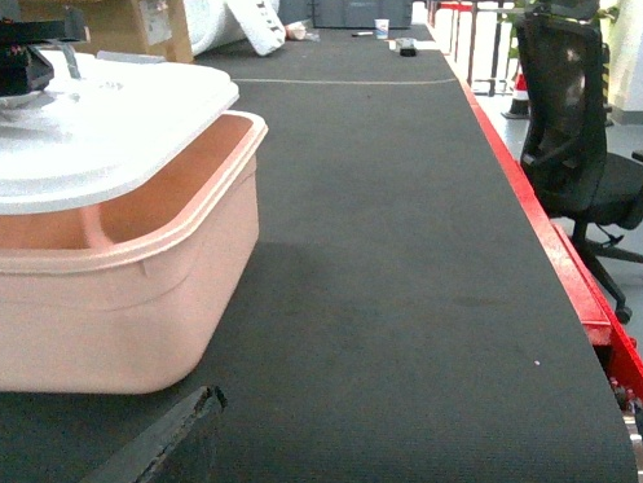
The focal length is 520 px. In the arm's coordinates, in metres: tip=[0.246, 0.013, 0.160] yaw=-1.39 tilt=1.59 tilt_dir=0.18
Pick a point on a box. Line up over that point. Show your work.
Box: at (115, 288)
Where the gripper would land: below the image
Error right in the image ~ -0.178 m
Error up in the image ~ 0.200 m
Image right, in the arm's axes = (cos(yaw), sin(yaw)) = (cos(-1.39), sin(-1.39)) = (0.180, -0.984)
Image up, in the arm's axes = (-sin(yaw), cos(yaw)) = (0.984, 0.180)
Move = error right * image right + error up * image up = -0.178 * (0.180, -0.984) + 0.200 * (0.984, 0.180) = (0.165, 0.211) m
New position = tip + move = (0.246, 0.013) + (0.165, 0.211) = (0.411, 0.224) m
Length of the move = sqrt(0.165**2 + 0.211**2) = 0.268 m
Lined up before moving (within 0.02 m)? 0.268 >= 0.02, so no
